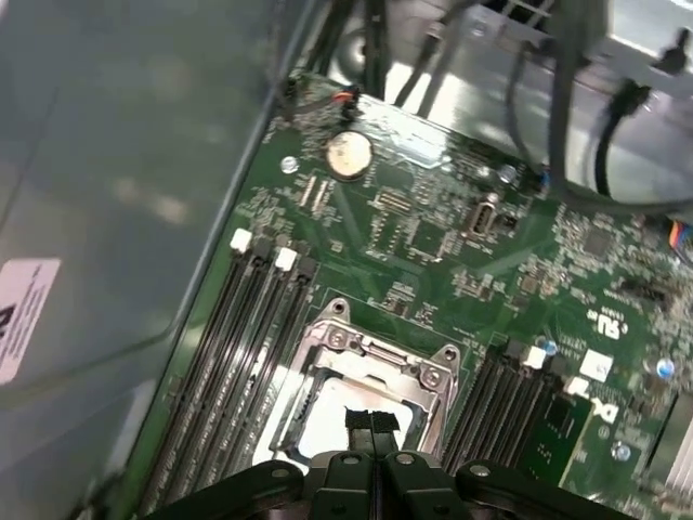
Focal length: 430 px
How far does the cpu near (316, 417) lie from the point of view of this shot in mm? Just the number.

193

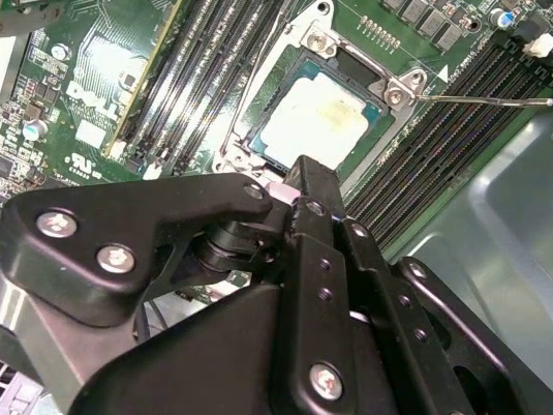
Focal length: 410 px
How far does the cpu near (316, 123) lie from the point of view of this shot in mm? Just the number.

202

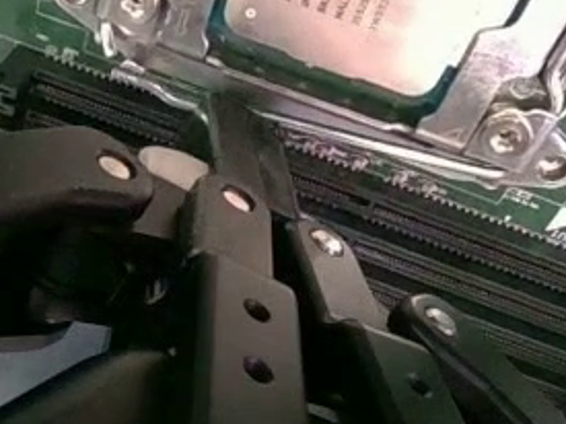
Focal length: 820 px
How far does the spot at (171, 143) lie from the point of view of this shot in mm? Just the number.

161

